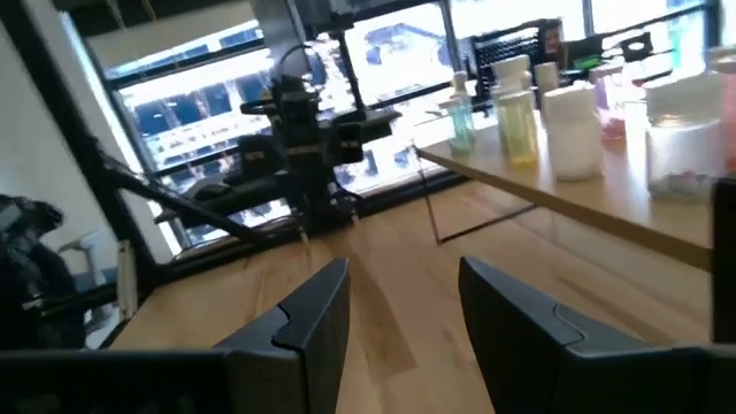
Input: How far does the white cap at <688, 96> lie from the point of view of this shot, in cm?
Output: Around 18.3 cm.
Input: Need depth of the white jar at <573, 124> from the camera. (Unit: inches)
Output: 9.8 in.
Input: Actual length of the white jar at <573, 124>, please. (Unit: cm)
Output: 6.5 cm.
